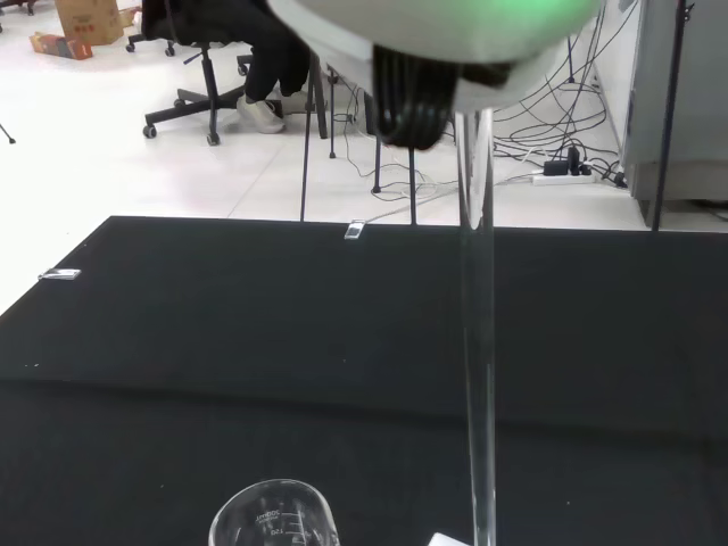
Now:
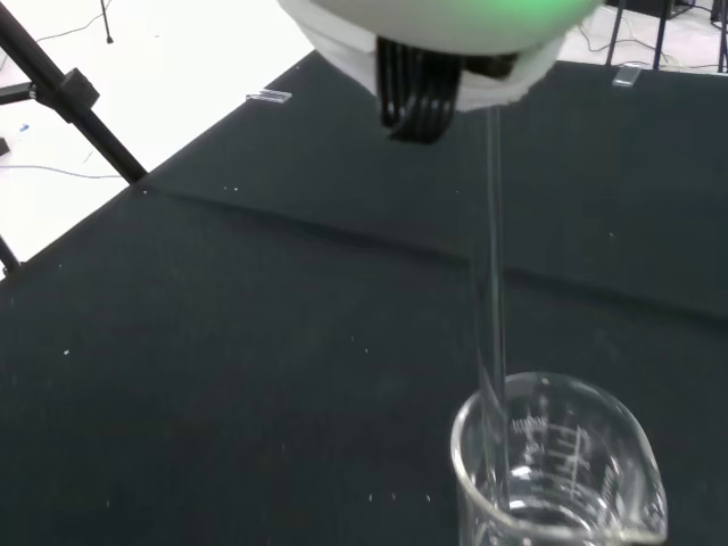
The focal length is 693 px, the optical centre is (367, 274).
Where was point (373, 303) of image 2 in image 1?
[165, 445]
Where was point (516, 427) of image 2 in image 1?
[260, 519]
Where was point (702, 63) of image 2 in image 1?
[449, 179]
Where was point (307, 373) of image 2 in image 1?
[113, 514]
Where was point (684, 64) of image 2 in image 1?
[437, 181]
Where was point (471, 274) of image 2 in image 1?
[242, 408]
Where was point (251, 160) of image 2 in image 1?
[49, 336]
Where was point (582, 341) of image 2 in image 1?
[324, 446]
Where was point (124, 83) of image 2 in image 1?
out of view
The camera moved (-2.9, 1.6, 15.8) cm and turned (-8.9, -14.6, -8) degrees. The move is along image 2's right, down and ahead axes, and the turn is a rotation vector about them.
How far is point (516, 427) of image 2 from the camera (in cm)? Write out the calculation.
Match in image 1: (260, 519)
Lens distortion: small
Corrected for the turn = (260, 519) rotated by (8.9, 14.6, 8) degrees = (414, 397)
Disparity in x = 414 - 516 = -102 px
Pixels from centre = 414 - 367 = 47 px
Depth = (focal length * move right - pixels from centre * move ahead) / disparity = (693 * (-2.9) - 47 * 15.8) / (-102) = (-2009.7 - 742.6) / (-102) = -2752.3 / (-102) = 27.0 cm
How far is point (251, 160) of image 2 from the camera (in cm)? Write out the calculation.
Match in image 1: (49, 336)
Lens distortion: small
Corrected for the turn = (49, 336) rotated by (8.9, 14.6, 8) degrees = (246, 198)
Disparity in y = 198 - 160 = 38 px
Pixels from centre = 198 - 274 = -76 px
Depth = (focal length * move down - pixels from centre * move ahead) / disparity = (693 * 1.6 - (-76) * 15.8) / 38 = (1108.8 - (-1200.8)) / 38 = 2309.6 / 38 = 60.8 cm
